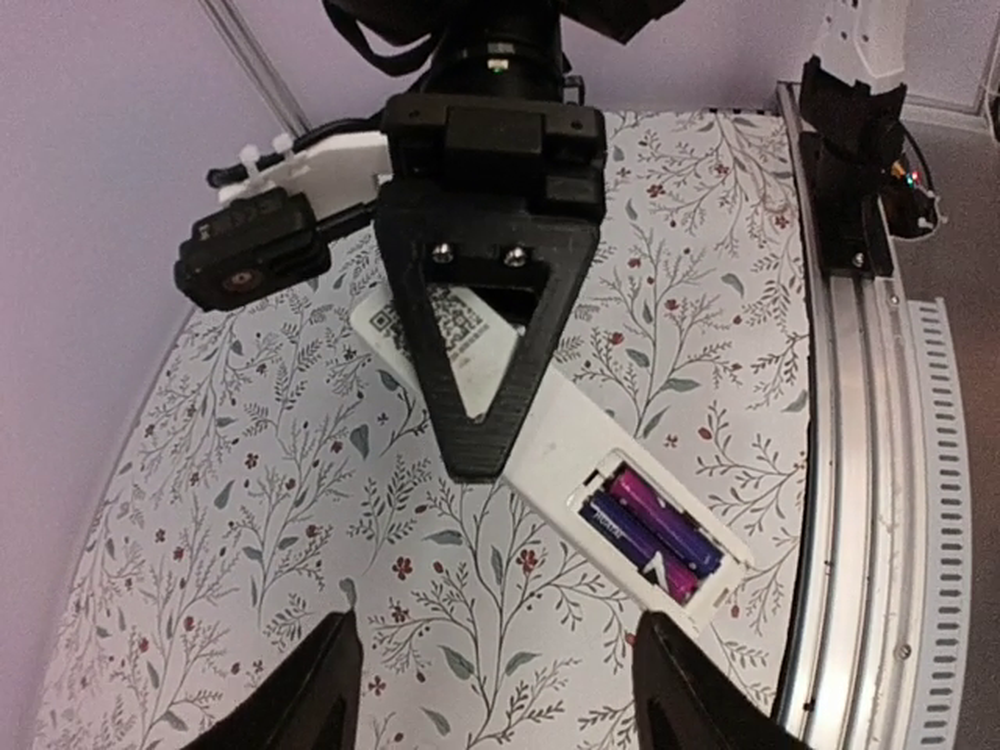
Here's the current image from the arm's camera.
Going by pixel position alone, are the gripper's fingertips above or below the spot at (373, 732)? above
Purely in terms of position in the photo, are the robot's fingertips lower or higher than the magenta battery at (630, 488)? lower
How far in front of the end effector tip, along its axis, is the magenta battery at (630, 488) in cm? 6.2
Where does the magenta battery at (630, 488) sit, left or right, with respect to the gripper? right
